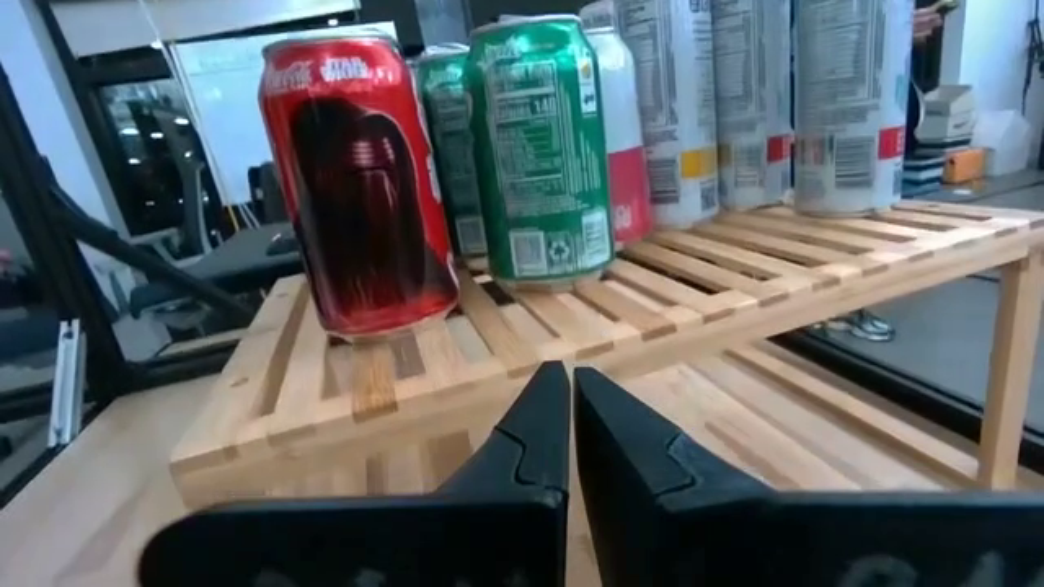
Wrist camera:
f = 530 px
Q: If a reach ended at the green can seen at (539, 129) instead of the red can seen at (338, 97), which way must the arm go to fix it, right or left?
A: left
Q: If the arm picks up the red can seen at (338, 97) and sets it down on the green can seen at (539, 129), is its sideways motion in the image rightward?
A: yes
